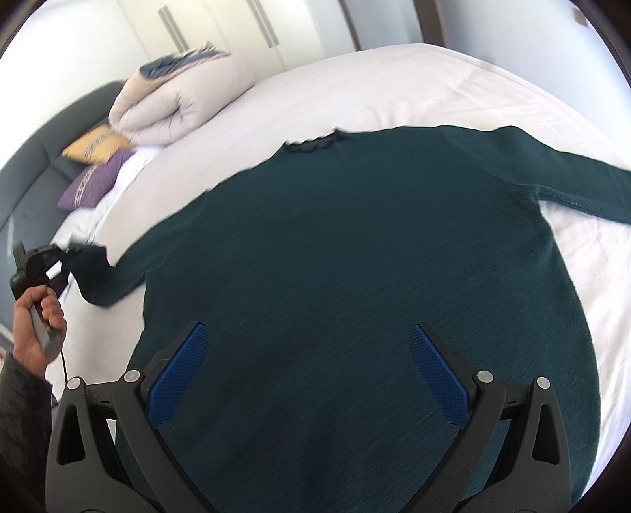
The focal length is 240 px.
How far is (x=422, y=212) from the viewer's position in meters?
0.25

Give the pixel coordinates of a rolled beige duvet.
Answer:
(173, 110)

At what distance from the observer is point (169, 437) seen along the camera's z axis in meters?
0.19

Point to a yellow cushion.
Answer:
(94, 148)

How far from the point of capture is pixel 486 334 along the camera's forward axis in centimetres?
15.7

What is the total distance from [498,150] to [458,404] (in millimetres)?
365

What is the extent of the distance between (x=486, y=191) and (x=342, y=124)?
426 mm

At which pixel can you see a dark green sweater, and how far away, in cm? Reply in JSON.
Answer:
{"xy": [355, 257], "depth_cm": 25.0}

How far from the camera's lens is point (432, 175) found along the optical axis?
0.27 m

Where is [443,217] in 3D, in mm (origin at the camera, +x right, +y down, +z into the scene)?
(141, -48, 236)

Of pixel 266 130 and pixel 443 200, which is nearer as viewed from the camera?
pixel 443 200

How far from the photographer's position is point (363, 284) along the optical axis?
0.23 meters

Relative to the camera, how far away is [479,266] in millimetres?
191

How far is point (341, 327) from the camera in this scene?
21.2cm

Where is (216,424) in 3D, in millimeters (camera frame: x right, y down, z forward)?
(-97, 162, 188)

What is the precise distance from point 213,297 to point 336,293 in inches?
6.36

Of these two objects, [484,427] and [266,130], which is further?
[266,130]

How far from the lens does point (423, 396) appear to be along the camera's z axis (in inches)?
5.97

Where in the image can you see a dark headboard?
(35, 157)

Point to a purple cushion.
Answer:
(92, 183)

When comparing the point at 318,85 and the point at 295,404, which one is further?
the point at 318,85

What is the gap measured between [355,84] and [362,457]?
1017 mm
